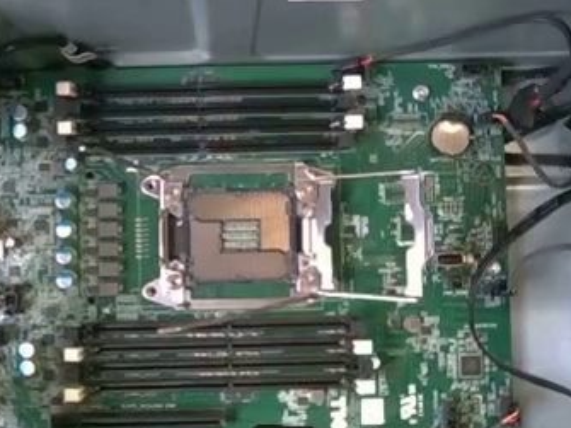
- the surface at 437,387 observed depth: 36.5 centimetres
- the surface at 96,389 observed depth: 34.6 centimetres
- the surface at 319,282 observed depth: 35.5 centimetres
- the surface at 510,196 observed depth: 37.4 centimetres
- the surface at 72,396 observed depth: 33.2 centimetres
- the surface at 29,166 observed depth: 34.9 centimetres
